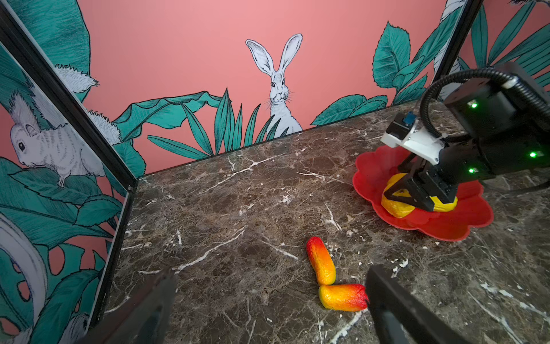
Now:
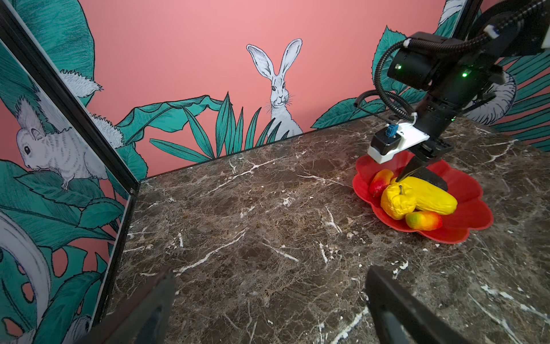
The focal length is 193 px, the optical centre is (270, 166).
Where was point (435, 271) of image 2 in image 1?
[435, 269]
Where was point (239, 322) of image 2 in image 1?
[238, 320]
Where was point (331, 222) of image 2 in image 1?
[330, 220]
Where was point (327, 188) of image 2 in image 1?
[327, 185]
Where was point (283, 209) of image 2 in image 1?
[282, 207]
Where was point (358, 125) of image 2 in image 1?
[358, 122]
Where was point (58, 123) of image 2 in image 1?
[54, 119]
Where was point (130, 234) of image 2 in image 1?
[128, 231]
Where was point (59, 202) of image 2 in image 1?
[55, 199]
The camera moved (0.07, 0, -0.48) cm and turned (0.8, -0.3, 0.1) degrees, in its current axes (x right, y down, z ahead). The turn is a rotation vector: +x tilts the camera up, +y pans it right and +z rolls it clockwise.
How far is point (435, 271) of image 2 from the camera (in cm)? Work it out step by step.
Same point in image 1: (435, 269)
Lens distortion: small, but non-square pixels can throw off triangulation
Estimated depth ≈ 35.0 cm
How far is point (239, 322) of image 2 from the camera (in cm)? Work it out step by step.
Same point in image 1: (238, 320)
Lens distortion: small, but non-square pixels can throw off triangulation
Estimated depth ≈ 32.5 cm
